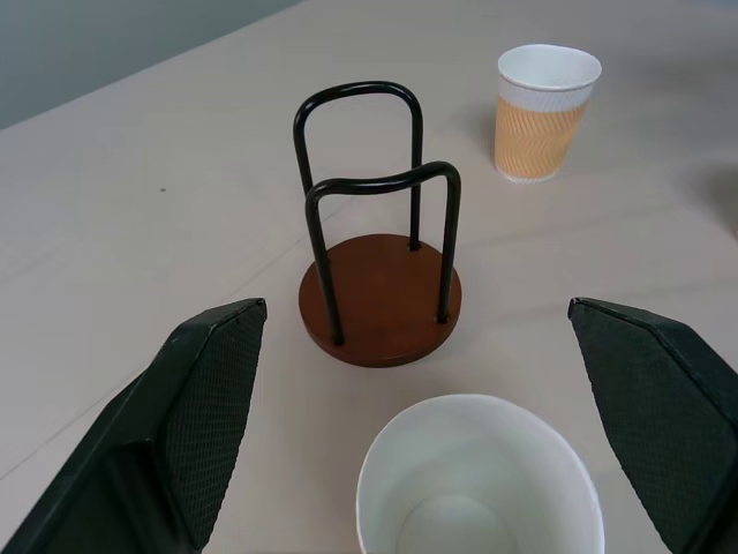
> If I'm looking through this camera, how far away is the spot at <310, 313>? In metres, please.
0.287 m.
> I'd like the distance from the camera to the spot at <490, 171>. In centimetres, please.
38.8 cm.
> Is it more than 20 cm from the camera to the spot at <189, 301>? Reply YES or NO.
YES.
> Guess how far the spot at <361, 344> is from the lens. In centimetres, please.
27.0 cm.
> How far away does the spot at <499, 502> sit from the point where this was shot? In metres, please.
0.196 m.
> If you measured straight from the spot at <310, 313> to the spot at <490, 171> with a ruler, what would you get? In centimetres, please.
20.7 cm.
